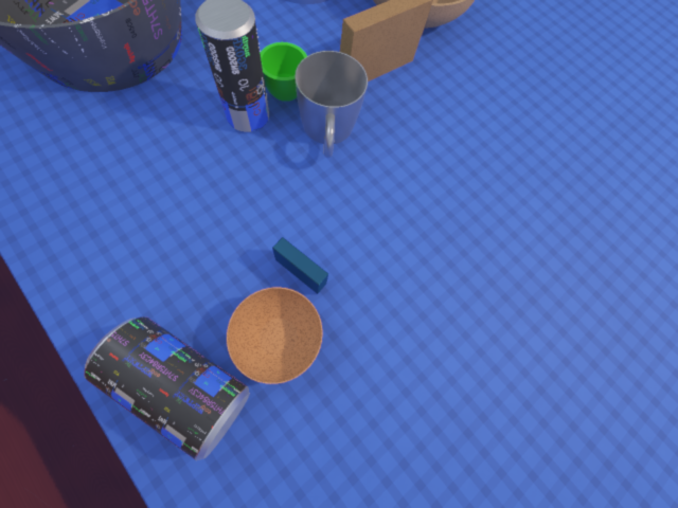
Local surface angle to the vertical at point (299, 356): 44 degrees
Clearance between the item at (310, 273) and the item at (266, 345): 17 millimeters
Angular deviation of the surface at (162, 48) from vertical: 15 degrees
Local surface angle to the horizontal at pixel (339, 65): 87 degrees
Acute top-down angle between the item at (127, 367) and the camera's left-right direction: 32 degrees
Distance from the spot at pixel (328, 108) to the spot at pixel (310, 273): 177 millimeters
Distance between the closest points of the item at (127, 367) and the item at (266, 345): 7 millimeters
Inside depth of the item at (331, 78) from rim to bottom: 67 millimeters
